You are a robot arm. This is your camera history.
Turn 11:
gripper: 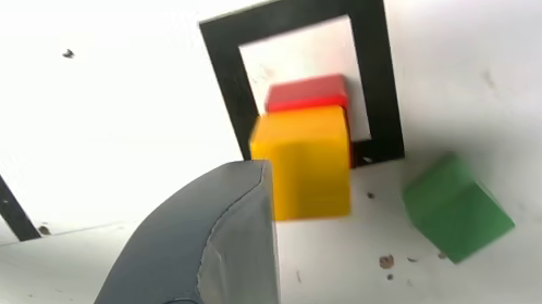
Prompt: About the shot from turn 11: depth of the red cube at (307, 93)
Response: Around 21.5 cm.

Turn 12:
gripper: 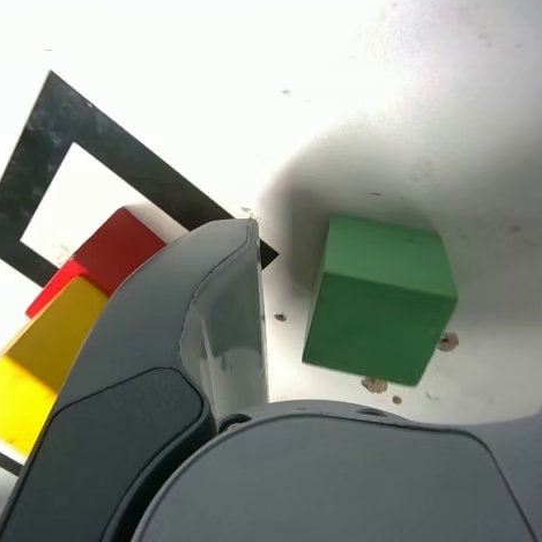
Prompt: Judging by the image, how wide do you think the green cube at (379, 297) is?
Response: Around 4.1 cm.

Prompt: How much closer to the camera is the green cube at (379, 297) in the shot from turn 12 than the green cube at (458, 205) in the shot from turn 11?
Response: 9.3 cm.

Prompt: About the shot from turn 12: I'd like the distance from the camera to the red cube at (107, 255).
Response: Around 16.3 cm.

